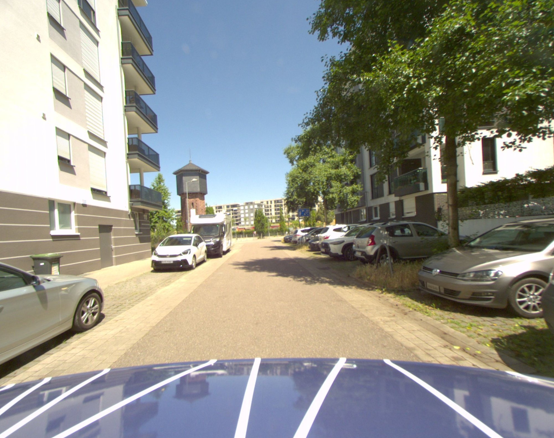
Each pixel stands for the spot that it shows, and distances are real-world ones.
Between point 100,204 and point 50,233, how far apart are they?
315cm

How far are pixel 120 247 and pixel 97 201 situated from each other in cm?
284

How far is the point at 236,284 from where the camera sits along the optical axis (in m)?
7.76

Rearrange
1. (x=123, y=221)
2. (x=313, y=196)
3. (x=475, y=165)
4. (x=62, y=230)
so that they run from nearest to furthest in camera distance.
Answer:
(x=62, y=230) → (x=123, y=221) → (x=475, y=165) → (x=313, y=196)

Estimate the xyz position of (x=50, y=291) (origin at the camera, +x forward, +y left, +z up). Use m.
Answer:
(3.43, 3.36, -1.07)

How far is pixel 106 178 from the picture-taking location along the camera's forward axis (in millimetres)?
12315

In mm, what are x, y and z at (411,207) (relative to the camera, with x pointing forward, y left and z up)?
(18071, -9094, 724)

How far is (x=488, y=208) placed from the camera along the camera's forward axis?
13.0 m

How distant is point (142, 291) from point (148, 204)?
32.2ft

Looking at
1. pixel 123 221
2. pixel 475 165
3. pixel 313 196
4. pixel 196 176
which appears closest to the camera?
pixel 123 221

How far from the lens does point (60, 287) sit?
376 cm

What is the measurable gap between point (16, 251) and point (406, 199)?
68.0ft

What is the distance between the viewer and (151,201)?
1704 centimetres

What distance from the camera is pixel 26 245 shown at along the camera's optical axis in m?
7.56

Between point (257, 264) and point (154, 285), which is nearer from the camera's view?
point (154, 285)

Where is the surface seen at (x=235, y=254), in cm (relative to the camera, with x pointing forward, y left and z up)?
(1720, 291, -252)

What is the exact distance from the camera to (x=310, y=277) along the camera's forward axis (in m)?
8.77

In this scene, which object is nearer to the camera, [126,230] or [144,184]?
[126,230]

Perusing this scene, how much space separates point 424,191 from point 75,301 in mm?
17437

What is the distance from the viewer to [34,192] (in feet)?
26.4

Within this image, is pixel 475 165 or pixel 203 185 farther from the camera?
pixel 203 185

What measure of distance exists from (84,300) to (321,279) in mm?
6488

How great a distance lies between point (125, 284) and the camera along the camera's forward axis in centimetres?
797
